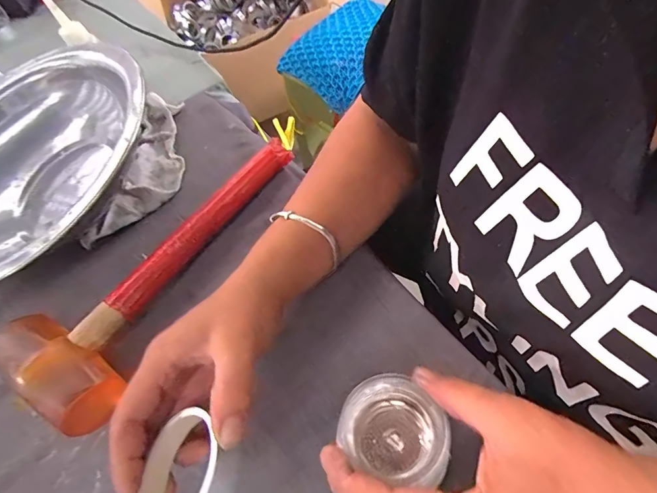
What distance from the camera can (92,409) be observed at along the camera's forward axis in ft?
1.04

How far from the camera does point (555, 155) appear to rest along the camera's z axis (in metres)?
0.20

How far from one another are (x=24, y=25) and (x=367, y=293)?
723mm

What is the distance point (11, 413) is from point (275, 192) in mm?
301

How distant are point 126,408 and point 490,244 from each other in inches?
9.81

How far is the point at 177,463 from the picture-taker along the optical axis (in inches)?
10.47

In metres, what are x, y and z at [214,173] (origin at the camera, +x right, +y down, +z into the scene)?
(-0.131, -0.087, 0.473)

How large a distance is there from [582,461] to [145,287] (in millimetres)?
350

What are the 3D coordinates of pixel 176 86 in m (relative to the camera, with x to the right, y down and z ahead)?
(-0.220, -0.238, 0.600)

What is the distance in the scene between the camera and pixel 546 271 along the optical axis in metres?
0.21

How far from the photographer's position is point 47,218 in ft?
1.49

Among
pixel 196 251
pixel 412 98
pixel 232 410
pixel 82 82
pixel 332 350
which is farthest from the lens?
pixel 82 82

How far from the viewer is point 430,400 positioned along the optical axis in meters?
0.22

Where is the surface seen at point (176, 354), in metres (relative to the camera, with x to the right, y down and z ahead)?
(-0.095, 0.069, 0.259)

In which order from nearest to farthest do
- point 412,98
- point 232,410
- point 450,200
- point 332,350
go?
point 232,410, point 450,200, point 412,98, point 332,350

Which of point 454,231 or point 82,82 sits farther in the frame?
point 82,82

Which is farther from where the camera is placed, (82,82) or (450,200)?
(82,82)

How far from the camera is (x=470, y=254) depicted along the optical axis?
0.26m

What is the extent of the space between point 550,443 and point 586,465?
16 mm

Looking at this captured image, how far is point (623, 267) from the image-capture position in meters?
0.17

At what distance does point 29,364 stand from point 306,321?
0.21 meters

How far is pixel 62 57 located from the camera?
1.549ft

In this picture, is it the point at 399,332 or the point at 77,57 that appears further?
the point at 77,57
